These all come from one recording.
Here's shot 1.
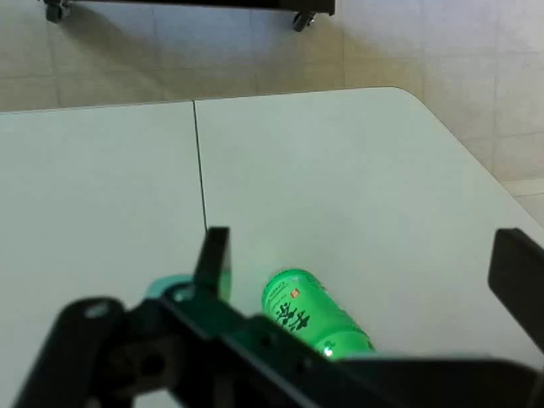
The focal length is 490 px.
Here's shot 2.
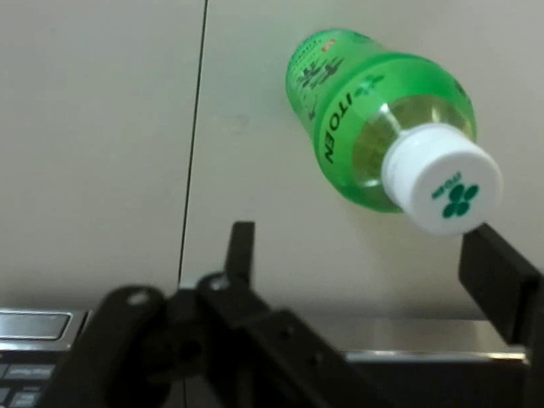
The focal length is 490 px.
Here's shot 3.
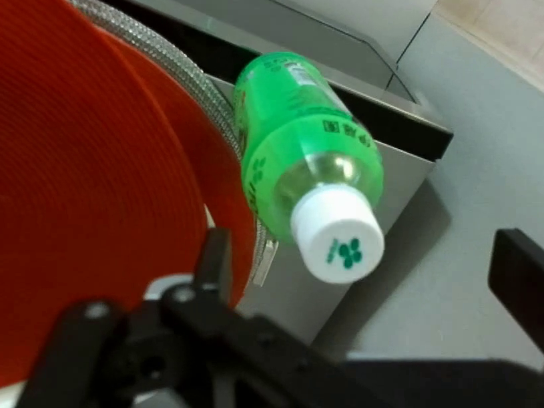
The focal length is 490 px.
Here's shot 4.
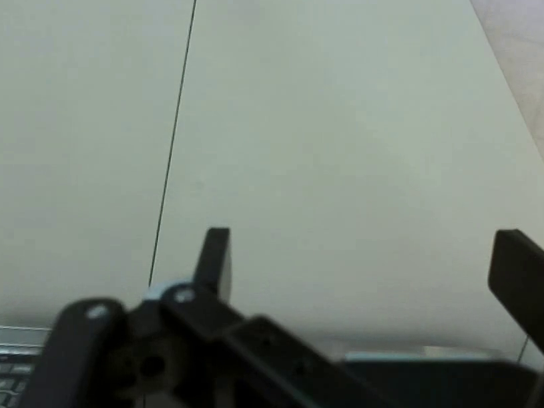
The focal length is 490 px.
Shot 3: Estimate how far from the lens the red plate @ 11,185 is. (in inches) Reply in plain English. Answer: Depth: 12.2 inches.
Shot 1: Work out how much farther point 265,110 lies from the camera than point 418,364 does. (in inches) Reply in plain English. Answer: By about 15.6 inches.
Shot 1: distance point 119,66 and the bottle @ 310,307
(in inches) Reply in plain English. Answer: My estimate is 36.6 inches.
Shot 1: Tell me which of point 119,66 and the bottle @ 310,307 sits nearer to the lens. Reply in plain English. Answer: Closer: the bottle @ 310,307
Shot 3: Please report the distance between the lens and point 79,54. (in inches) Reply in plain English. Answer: 9.7 inches.
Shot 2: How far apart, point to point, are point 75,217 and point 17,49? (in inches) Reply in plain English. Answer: ~5.0 inches
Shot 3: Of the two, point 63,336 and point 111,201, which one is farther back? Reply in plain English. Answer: Farther: point 111,201
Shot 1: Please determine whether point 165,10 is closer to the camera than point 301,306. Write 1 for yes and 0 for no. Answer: 0
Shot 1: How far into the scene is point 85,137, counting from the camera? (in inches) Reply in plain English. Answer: That's 18.0 inches.
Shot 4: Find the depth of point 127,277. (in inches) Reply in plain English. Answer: Estimated at 20.1 inches.
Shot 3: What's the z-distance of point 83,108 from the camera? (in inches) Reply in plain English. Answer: Estimated at 10.6 inches.
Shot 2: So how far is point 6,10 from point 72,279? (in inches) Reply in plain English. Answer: roughly 8.2 inches
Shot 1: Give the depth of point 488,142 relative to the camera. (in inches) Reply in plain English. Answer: It's about 55.7 inches away.
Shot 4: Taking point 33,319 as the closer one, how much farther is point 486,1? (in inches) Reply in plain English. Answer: I'd say 27.1 inches.
